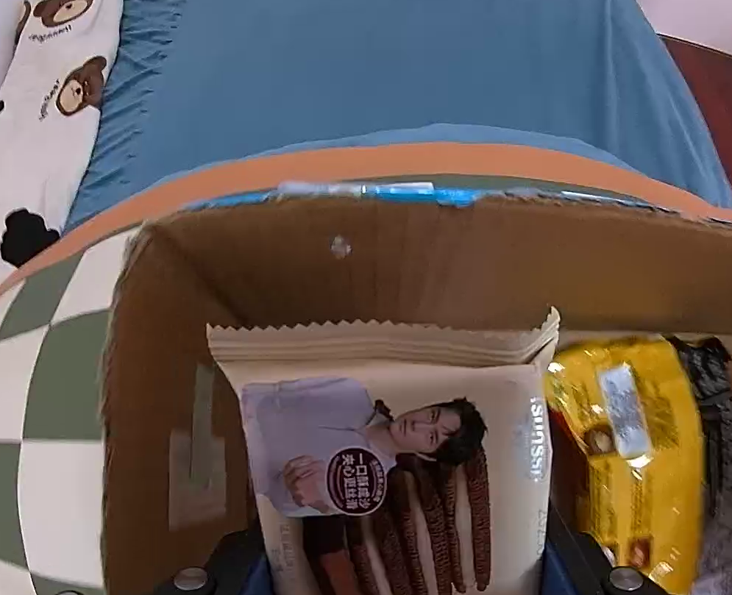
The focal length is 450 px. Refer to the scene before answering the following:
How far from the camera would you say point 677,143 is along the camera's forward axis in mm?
612

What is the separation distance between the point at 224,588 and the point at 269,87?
79.8 cm

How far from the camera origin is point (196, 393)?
0.385 feet

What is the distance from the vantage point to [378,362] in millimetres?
85

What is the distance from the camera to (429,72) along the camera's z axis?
70.3 centimetres

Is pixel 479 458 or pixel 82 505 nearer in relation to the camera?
pixel 479 458

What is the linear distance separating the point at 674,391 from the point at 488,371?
0.124m

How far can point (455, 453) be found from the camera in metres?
0.081

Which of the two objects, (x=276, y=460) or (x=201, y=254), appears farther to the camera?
(x=201, y=254)

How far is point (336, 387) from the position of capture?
0.274ft

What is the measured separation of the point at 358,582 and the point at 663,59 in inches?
39.16

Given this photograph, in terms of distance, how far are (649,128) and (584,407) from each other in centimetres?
69.8

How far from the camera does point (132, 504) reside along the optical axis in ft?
0.284

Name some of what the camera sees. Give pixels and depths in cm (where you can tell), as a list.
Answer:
- blue-sheeted bed (401, 78): 70.5 cm
- open cardboard box (475, 262)
- cream Franzzi cookie packet (401, 483): 8.1 cm
- yellow snack bag (628, 452): 14.5 cm
- bear-print bolster (26, 121)
- dark packet (722, 430): 13.9 cm

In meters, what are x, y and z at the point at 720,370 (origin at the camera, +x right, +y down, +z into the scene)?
(0.154, 0.025, 0.151)

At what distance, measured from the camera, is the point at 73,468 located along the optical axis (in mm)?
172

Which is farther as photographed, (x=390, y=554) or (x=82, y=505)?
(x=82, y=505)

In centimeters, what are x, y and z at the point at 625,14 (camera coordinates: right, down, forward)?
(52.0, -63.7, 70.8)
